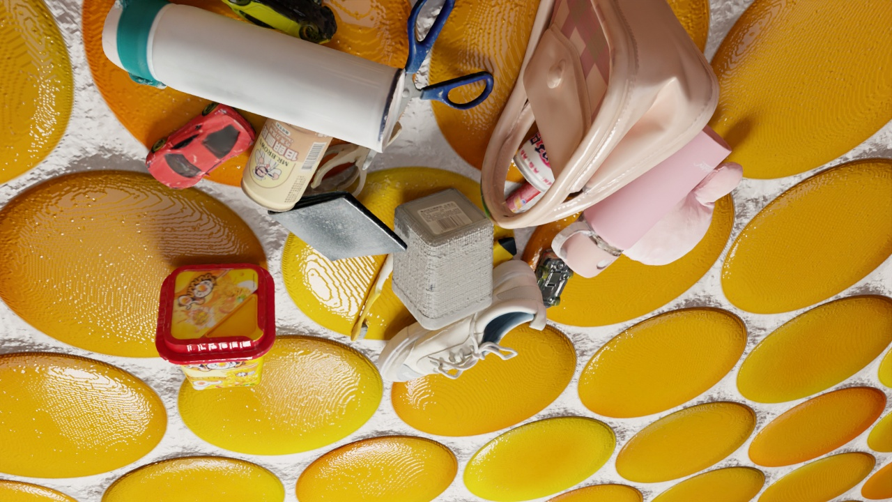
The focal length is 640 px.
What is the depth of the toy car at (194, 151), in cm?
58.5
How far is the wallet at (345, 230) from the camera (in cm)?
64.7
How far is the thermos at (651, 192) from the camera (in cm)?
66.9
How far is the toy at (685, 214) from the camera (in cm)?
73.4
